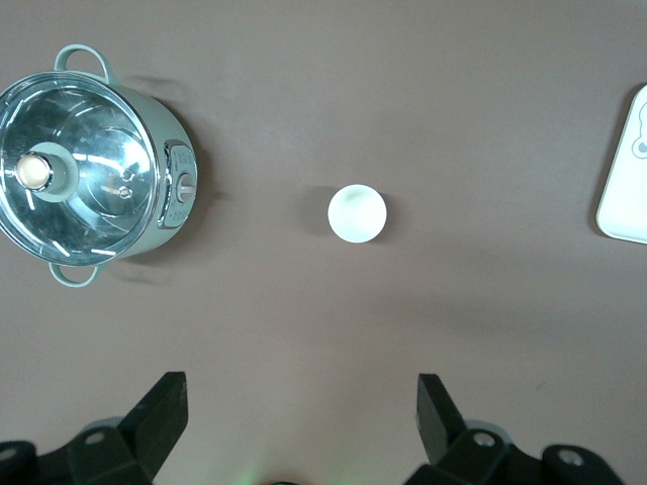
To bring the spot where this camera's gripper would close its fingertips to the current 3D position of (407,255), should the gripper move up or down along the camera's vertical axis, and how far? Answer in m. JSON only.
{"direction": "up", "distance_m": 0.049}

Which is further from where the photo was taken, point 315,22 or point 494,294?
point 494,294

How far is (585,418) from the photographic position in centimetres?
62.9

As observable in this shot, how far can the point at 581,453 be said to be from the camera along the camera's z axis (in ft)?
0.311

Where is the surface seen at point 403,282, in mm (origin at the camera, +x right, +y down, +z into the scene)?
(121, 56, 616)

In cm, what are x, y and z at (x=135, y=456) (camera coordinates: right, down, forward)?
(-5.6, 6.2, 11.4)

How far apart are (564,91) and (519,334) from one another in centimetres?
36.6

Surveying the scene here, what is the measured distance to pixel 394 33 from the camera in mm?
555

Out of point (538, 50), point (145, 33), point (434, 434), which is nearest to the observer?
point (434, 434)

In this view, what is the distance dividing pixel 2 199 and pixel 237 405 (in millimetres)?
463

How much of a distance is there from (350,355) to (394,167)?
1.015 feet

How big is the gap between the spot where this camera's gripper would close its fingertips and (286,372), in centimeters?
51.9

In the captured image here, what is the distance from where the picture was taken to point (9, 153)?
1.650 ft

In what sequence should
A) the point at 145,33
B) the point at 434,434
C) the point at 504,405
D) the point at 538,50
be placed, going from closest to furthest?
the point at 434,434 < the point at 538,50 < the point at 145,33 < the point at 504,405

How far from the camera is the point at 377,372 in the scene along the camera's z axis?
2.117ft

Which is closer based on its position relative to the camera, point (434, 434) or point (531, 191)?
point (434, 434)

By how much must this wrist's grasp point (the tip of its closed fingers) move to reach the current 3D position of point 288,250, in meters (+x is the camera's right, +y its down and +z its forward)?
(-0.050, -0.057, 0.458)

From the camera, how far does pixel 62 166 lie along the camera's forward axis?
45.0 cm

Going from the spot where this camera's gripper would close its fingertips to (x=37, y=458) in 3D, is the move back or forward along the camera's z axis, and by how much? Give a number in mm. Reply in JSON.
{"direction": "back", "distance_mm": 61}

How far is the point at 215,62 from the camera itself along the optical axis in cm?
58.2

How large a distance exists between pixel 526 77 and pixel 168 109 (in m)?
0.530

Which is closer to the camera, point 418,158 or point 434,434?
point 434,434

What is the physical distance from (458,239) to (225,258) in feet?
1.203

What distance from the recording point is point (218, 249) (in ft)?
2.072

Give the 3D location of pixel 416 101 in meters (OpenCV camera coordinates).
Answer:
(0.130, -0.212, 0.568)

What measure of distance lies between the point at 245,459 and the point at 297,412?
5.37 inches

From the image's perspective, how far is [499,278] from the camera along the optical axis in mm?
602
